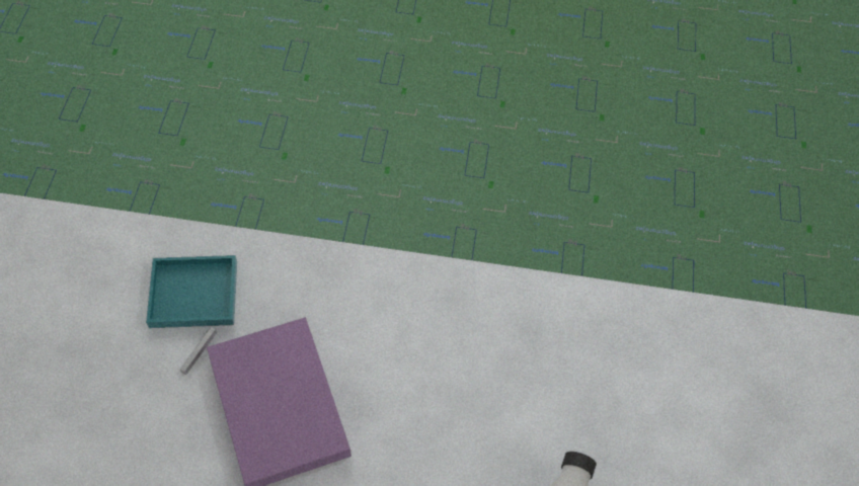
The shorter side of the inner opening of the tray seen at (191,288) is 6.8 centimeters.
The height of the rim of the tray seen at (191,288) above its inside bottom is 1.0 centimeters.
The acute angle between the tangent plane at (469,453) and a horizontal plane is 0°.
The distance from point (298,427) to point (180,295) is 20.0 centimeters.
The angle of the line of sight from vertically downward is 32°.
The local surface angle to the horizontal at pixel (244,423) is 0°.
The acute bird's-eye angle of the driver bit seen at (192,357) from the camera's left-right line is 62°.
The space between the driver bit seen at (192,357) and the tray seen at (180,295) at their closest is 0.4 centimeters.
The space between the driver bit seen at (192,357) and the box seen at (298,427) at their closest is 0.6 centimeters.
